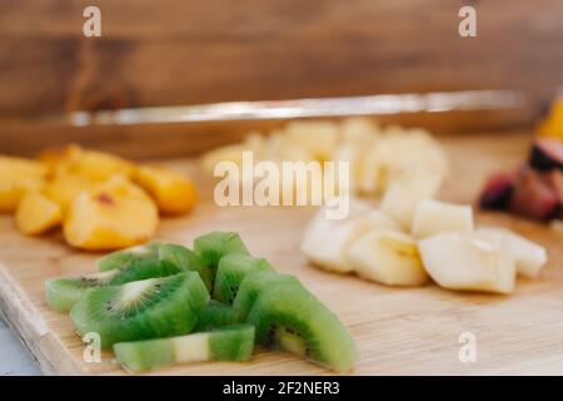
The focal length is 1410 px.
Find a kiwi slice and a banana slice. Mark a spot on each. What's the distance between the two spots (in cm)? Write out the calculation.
Kiwi slice: at (188, 348), depth ≈ 46.0 cm
Banana slice: at (469, 261), depth ≈ 52.8 cm
Offset in the image plane ≈ 10.4 cm
Depth offset = 52.8 − 46.0 = 6.8 cm
Distance = √(offset in the image plane² + depth offset²) = √(10.4² + 6.8²) = 12.4 cm
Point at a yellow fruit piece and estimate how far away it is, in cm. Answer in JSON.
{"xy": [110, 218], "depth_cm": 57.4}
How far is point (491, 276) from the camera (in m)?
0.524
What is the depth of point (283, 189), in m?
0.652
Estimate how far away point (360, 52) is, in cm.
80.3
